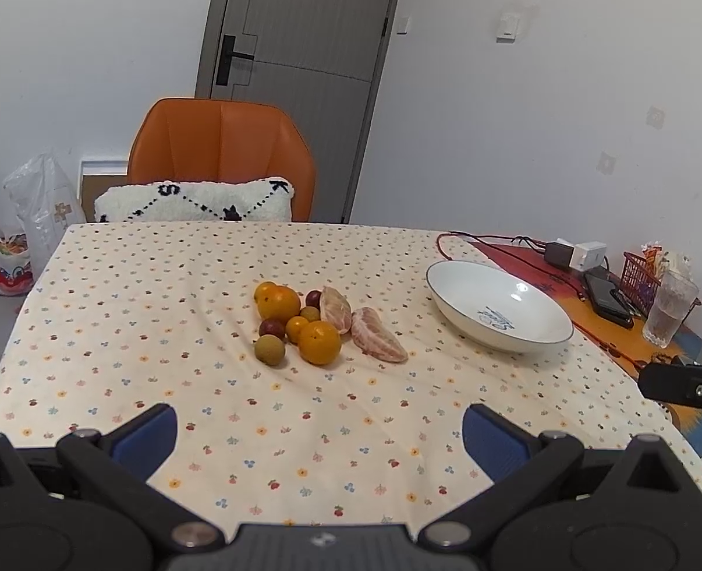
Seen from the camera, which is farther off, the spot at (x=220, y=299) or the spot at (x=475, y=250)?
spot at (x=475, y=250)
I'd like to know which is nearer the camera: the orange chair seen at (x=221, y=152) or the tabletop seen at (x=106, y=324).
tabletop
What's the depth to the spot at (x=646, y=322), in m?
0.650
